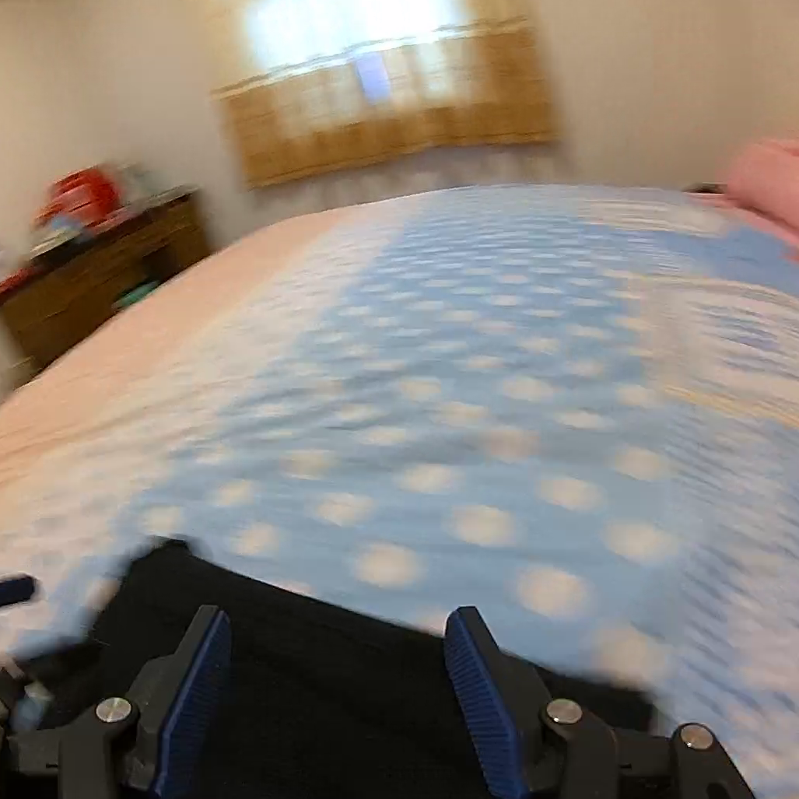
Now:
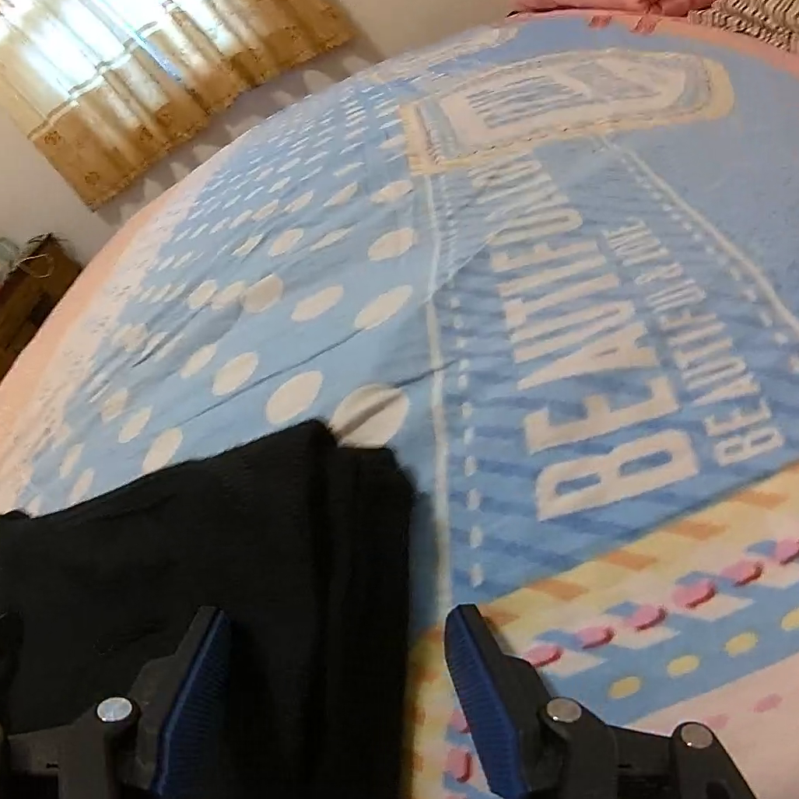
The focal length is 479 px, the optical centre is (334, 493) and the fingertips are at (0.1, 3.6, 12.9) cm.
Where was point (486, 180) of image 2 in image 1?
[722, 438]
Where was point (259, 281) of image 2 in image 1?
[502, 424]
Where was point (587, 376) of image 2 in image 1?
[779, 693]
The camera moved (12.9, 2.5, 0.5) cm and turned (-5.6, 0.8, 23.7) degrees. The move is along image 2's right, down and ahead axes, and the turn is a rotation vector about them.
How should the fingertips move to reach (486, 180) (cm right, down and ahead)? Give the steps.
Match in image 1: (722, 438)
Lens distortion: too large to triangulate
Estimated depth ≈ 23.5 cm
Right of the camera ≈ 9.3 cm
Down from the camera ≈ -19.0 cm
Offset = (right, down, depth) - fingertips = (9.3, -19.0, 23.5) - (0.1, 3.6, 12.9) = (9.2, -22.6, 10.6) cm
Between the fingers? no
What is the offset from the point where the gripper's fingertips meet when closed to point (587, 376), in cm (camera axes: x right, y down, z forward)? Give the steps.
Match in image 1: (779, 693)
Lens distortion: too large to triangulate
Estimated depth ≈ 12.6 cm
Right of the camera ≈ 7.6 cm
Down from the camera ≈ -3.5 cm
Offset = (right, down, depth) - fingertips = (7.6, -3.5, 12.6) - (0.1, 3.6, 12.9) = (7.5, -7.1, -0.3) cm
Between the fingers? no
